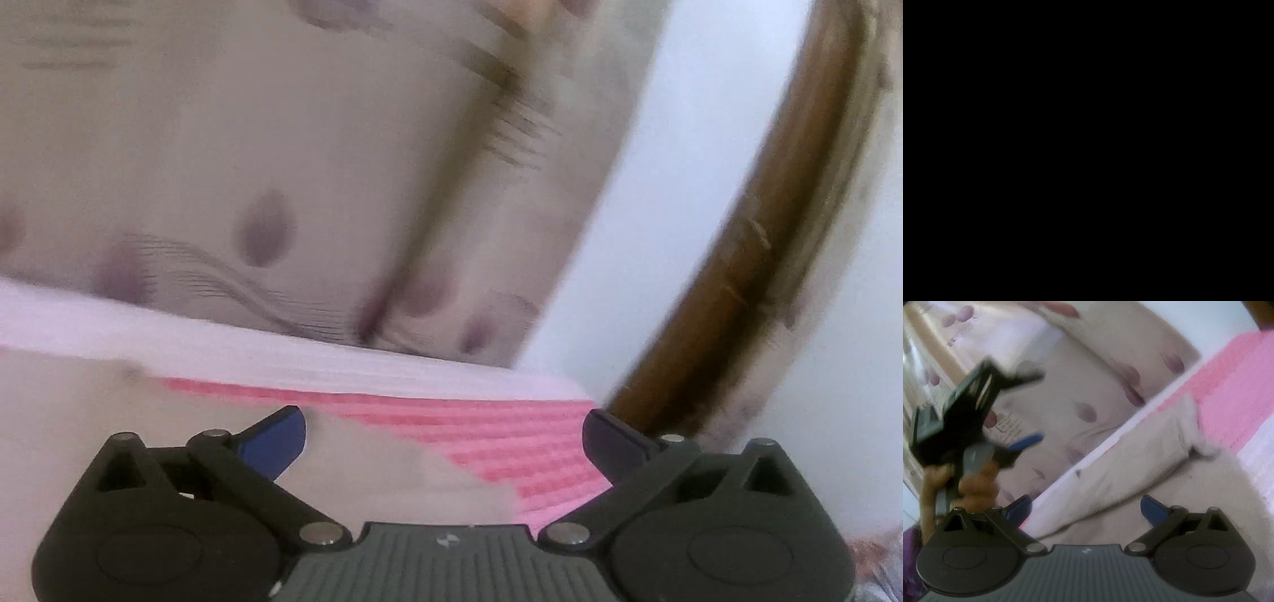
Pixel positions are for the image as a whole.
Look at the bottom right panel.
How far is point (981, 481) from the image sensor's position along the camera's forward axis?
164mm

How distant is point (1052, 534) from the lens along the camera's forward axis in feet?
0.941

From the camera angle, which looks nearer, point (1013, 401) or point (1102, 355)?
point (1102, 355)

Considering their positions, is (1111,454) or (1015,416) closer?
(1111,454)

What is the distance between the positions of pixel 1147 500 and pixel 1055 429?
1.534ft

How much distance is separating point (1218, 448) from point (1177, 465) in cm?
5.3

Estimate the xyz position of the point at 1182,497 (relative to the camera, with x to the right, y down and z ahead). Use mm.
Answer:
(91, 41, 141)

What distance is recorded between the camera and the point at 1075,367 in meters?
0.453

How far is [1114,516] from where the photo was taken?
0.654 ft

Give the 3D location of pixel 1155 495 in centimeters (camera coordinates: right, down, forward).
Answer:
(7.7, 4.5, 17.5)

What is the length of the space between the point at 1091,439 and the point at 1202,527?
0.495m

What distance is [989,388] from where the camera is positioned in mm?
156

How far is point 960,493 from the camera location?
0.146 m

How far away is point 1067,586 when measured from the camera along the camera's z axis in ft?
0.124

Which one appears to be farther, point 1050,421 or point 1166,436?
point 1050,421

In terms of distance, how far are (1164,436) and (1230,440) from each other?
0.324ft

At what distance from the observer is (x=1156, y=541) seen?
0.057 m
